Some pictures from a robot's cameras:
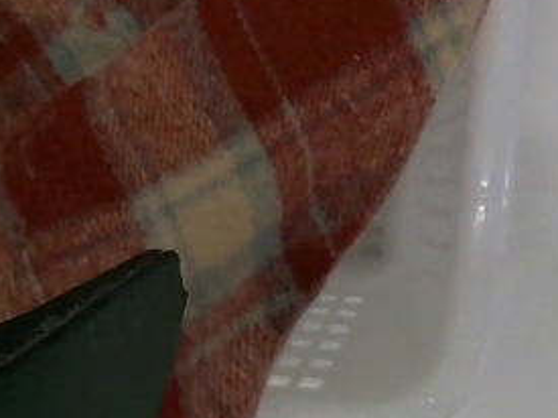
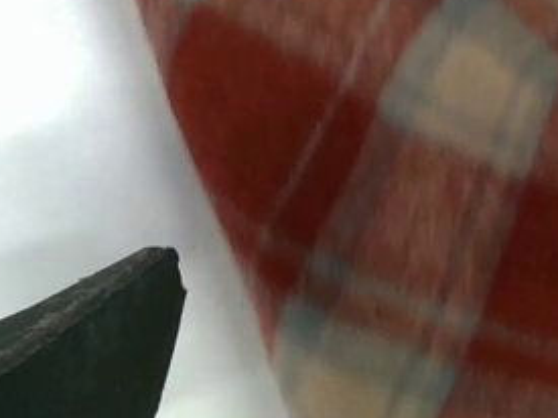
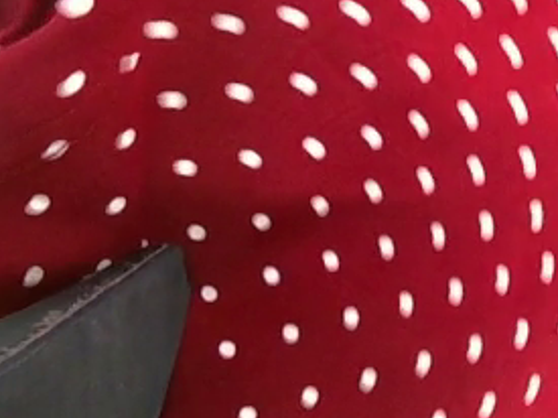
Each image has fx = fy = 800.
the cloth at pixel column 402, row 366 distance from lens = 16cm
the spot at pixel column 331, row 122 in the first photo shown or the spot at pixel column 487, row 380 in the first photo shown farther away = The spot at pixel column 487, row 380 in the first photo shown
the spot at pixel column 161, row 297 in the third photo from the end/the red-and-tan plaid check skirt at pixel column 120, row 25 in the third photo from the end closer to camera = The spot at pixel column 161, row 297 in the third photo from the end
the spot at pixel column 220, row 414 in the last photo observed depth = 15cm
